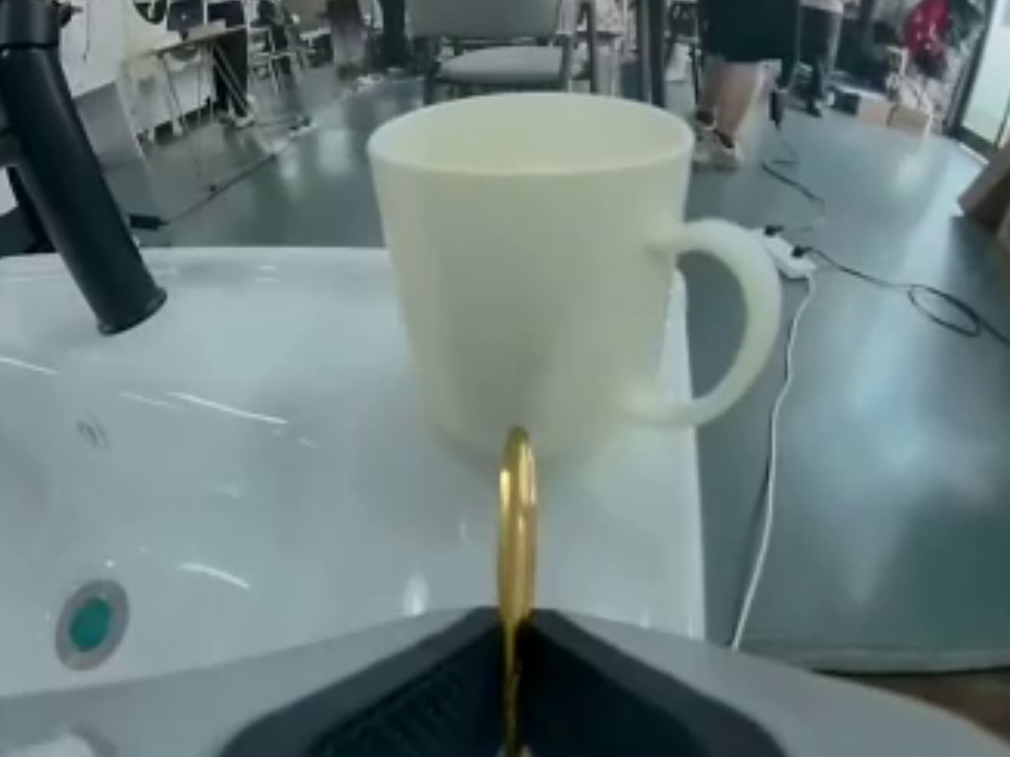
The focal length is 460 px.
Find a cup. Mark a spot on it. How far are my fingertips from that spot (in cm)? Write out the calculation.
Where the fingertips would meet: pixel (490, 596), depth ~ 10.7 cm
Cup: pixel (538, 233), depth ~ 9.9 cm
Ahead = object depth - fingertip depth = 9.9 - 10.7 = -0.8 cm
Right of the fingertips ~ 1.1 cm
Down from the fingertips ~ -8.5 cm
Straight-line distance = sqrt(ahead**2 + right**2 + down**2) = sqrt((-0.8)**2 + 1.1**2 + (-8.5)**2) = 8.6 cm
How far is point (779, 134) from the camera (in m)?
2.210
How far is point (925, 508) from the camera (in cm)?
62.8
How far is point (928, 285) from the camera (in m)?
1.114
